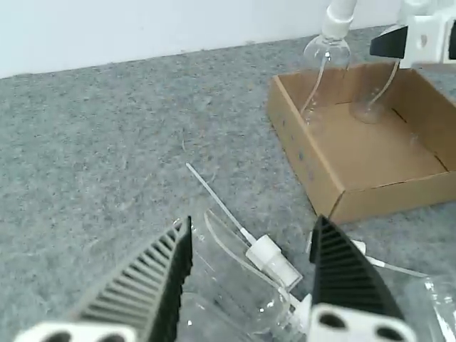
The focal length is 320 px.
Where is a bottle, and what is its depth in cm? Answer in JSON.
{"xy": [326, 56], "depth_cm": 31.9}
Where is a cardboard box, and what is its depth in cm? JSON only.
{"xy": [360, 170], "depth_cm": 35.6}
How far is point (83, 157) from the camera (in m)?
0.343
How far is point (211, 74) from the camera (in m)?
0.435
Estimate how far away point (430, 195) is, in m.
0.298
